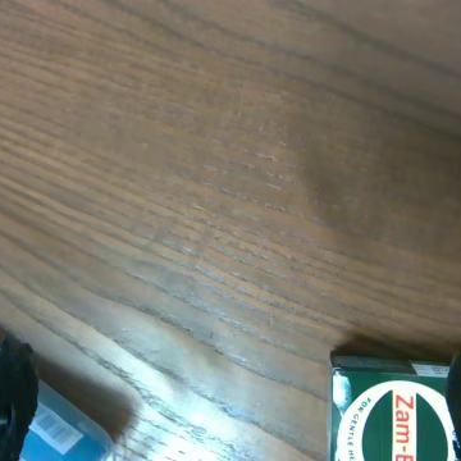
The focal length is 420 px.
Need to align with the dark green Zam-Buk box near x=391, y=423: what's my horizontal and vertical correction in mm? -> That's 65 millimeters to the right and 81 millimeters down.
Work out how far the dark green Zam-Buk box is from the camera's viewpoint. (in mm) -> 180 millimeters from the camera.
